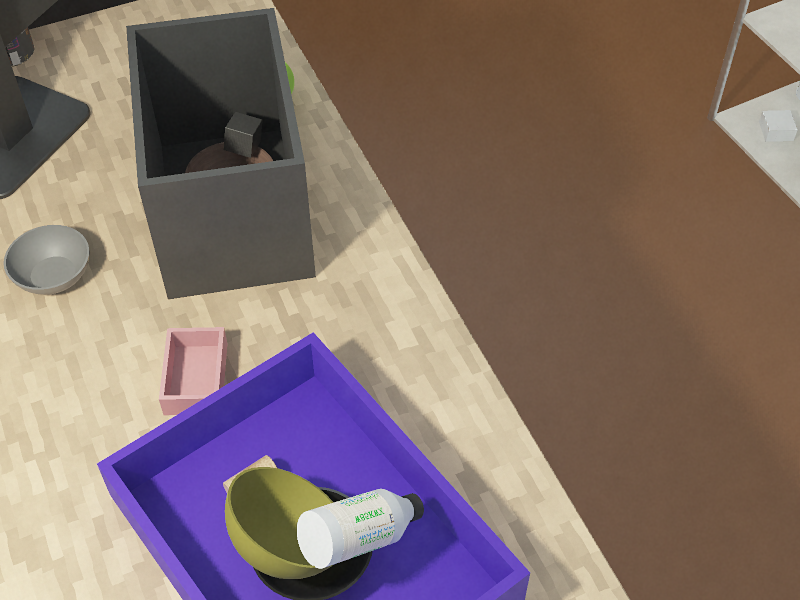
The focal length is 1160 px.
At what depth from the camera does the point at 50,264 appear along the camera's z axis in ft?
5.178

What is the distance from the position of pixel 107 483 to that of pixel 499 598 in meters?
0.463

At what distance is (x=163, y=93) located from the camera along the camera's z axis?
5.381 ft

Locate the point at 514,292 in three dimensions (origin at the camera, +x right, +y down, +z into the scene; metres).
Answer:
(0.247, -0.016, 2.487)

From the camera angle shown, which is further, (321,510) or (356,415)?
(356,415)

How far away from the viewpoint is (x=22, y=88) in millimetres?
1785

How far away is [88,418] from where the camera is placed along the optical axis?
1433 millimetres

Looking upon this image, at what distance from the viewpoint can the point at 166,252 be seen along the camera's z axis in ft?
4.830

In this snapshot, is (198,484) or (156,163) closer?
(198,484)

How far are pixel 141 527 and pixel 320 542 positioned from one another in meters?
0.210

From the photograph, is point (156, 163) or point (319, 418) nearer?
point (319, 418)

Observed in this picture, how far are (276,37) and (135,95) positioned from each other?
0.673 feet

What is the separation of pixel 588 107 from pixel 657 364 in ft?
2.515

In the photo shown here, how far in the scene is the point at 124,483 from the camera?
134.9 centimetres

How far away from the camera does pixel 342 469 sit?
4.543 ft

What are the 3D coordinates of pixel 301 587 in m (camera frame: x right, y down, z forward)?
(-0.110, 0.320, 1.286)

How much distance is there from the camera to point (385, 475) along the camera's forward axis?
54.32 inches
